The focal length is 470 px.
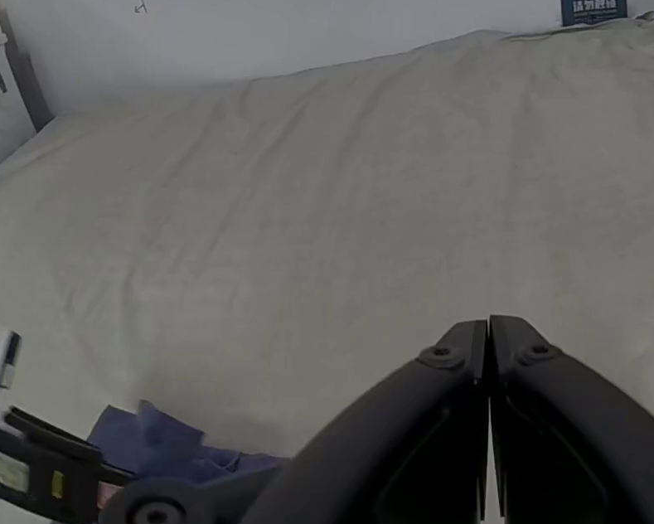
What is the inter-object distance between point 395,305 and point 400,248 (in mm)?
82

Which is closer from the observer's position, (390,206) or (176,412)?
(176,412)

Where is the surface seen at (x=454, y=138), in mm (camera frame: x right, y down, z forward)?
(186, -180, 661)

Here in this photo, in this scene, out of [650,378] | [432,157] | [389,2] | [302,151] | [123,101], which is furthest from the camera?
[123,101]

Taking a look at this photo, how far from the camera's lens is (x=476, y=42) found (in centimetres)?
96.8

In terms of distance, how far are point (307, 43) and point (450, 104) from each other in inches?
23.78

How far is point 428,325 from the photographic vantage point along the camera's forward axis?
44.6 cm

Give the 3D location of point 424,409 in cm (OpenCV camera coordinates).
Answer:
(1.5, 2.5, 7.8)

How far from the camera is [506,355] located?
0.088 meters

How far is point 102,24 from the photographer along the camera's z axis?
4.383 feet

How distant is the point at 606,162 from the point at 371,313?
341mm

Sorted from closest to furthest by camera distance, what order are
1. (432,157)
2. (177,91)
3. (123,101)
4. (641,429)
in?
(641,429), (432,157), (177,91), (123,101)

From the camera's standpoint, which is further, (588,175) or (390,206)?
(390,206)

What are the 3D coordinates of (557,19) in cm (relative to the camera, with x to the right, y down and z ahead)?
(55.7, -59.7, 95.7)

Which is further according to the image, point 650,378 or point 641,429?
point 650,378

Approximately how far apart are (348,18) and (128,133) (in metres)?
0.637

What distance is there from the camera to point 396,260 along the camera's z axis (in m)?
0.521

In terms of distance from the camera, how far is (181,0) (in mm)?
1205

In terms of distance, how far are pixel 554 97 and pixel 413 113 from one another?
9.61 inches

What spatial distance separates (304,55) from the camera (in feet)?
3.994

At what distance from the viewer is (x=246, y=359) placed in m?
0.492

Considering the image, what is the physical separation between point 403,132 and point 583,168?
0.307 m

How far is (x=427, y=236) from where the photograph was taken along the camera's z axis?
0.531 metres
